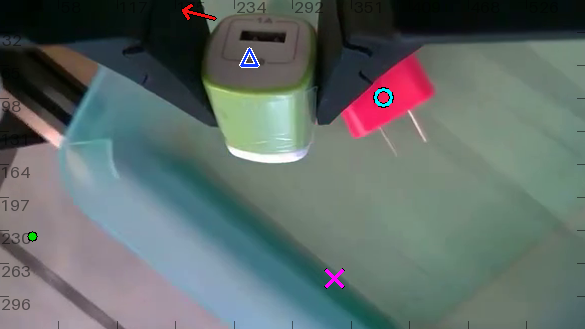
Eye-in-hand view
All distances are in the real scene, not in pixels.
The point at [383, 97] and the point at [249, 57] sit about 5.0 centimetres from each other.
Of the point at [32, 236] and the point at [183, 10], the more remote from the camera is the point at [32, 236].
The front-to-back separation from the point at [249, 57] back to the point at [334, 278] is 8.0 centimetres.
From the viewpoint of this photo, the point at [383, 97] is 11.1 centimetres away.
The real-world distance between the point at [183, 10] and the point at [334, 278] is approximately 13.6 centimetres.
